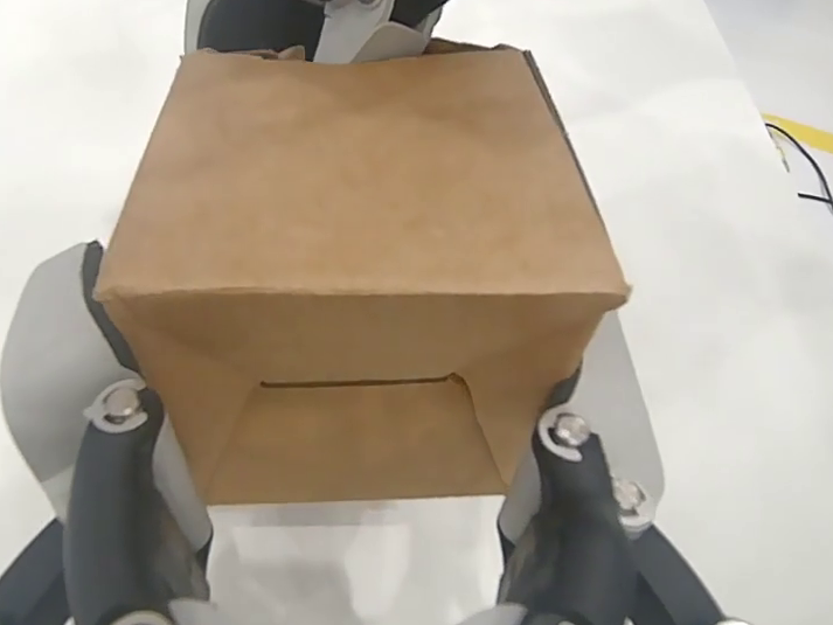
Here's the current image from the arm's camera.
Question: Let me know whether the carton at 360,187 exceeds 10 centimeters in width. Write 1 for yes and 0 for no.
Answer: 0

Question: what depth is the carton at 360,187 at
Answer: 10.0 centimeters

